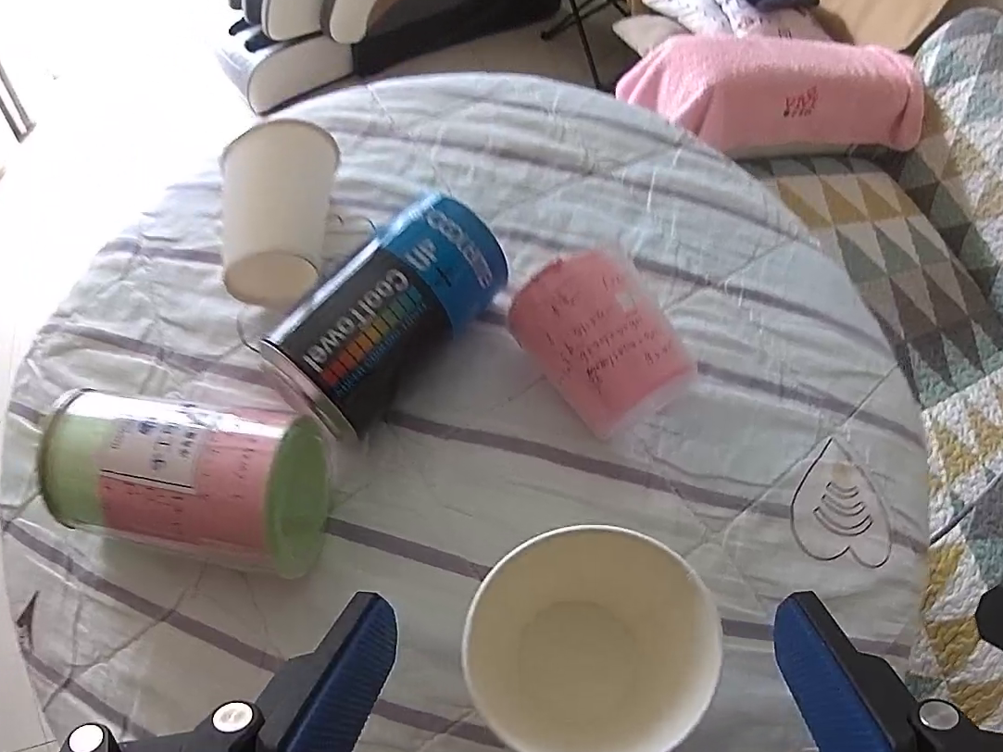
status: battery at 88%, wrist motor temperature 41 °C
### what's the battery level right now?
the battery is at 88%.

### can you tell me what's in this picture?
a gripper is over a round table with a striped cover, holding a few cups and cylindrical containers, with patterned fabric and a pink towel-like bundle in the background.

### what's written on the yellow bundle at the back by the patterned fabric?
the bundle back there is pink, not yellow, and the small red writing on it is hard to read.

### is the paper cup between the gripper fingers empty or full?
it looks empty.

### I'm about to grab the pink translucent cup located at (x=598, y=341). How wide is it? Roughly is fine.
6 cm

